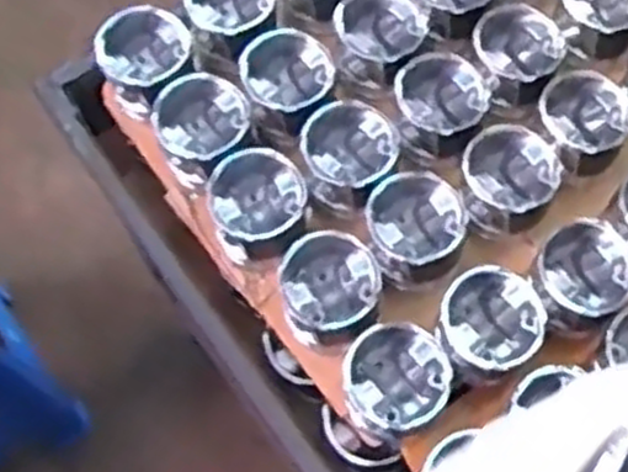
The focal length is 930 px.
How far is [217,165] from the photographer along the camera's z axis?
0.904m

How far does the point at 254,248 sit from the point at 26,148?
0.975 m

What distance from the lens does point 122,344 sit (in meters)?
1.644

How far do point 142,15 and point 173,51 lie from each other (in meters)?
0.048

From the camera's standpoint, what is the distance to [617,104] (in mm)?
922

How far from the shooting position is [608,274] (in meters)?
0.853

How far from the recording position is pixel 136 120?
102.6 cm

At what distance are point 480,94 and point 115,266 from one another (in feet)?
2.923

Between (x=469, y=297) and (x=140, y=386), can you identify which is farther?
(x=140, y=386)

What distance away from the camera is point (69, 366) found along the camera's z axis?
5.387 ft

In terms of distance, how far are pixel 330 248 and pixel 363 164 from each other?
113 mm

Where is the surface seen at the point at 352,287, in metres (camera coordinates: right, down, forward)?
(0.038, 0.049, 0.873)

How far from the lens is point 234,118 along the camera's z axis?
94.4cm

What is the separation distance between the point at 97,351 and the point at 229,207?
82.9cm

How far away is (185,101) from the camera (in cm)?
94.9

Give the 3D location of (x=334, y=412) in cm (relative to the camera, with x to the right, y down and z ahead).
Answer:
(2.1, 16.7, 88.2)

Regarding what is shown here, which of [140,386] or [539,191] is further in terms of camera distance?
[140,386]

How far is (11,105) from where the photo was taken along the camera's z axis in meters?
1.760

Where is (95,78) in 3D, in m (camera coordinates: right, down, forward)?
(-0.245, -0.179, 1.091)

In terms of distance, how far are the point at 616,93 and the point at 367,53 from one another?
0.864 ft
